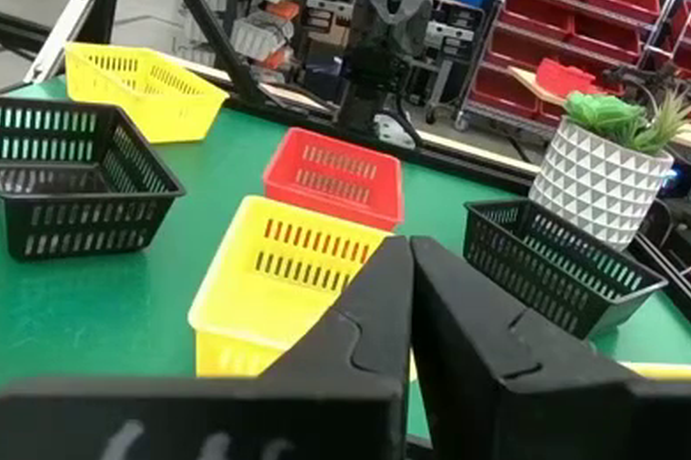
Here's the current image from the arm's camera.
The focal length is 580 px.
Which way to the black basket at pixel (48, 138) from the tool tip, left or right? left
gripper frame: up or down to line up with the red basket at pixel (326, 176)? down
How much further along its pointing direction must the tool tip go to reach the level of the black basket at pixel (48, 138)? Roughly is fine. 33 cm
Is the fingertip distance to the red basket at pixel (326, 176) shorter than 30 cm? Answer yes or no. no
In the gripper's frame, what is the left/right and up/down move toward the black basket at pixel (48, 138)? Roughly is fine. 25 cm to the left; 8 cm down
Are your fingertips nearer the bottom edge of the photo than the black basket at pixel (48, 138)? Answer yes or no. yes
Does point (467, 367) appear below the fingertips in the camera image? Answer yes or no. yes
